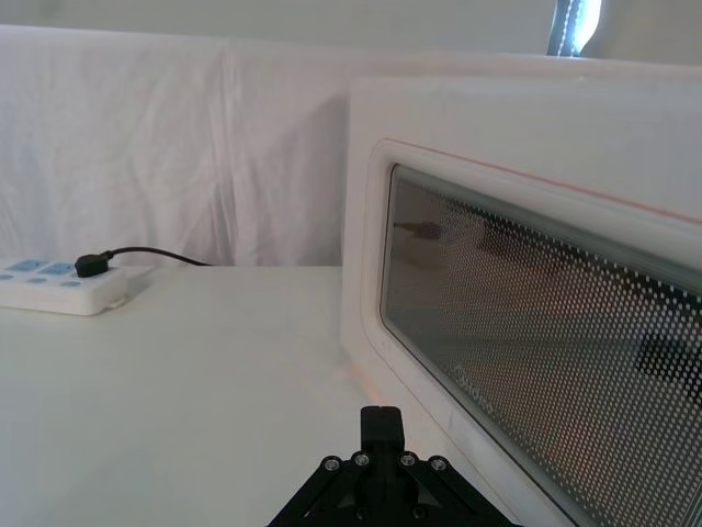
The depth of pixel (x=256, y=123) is 61.4 centimeters.
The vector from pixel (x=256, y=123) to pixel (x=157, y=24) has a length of 30.8 centimeters.
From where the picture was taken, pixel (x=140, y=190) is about 62.7 centimeters away.
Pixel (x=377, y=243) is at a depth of 34.3 centimeters.
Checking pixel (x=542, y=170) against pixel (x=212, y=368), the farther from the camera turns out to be pixel (x=212, y=368).
